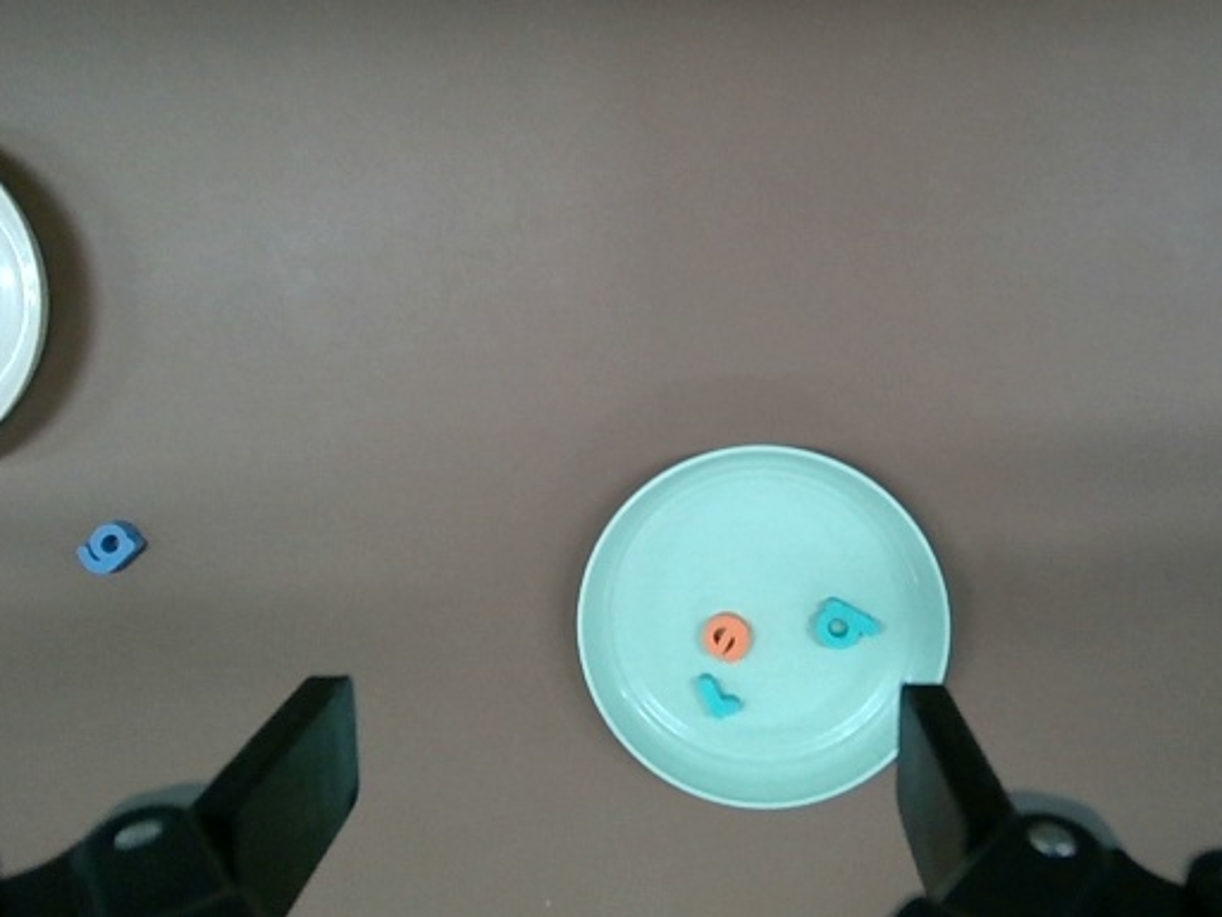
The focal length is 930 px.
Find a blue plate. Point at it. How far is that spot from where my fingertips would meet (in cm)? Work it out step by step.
Where the fingertips would meet: pixel (634, 703), depth ≈ 16.4 cm
Blue plate: pixel (772, 536), depth ≈ 50.7 cm
Ahead = object depth − fingertip depth = 50.7 − 16.4 = 34.3 cm
Right of the fingertips ≈ 5.3 cm
Down from the fingertips ≈ 3.3 cm
Total distance = √(ahead² + right² + down²) = √(34.3² + 5.3² + 3.3²) = 34.9 cm
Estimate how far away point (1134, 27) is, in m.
0.483
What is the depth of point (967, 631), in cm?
50.8
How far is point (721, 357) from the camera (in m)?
0.507
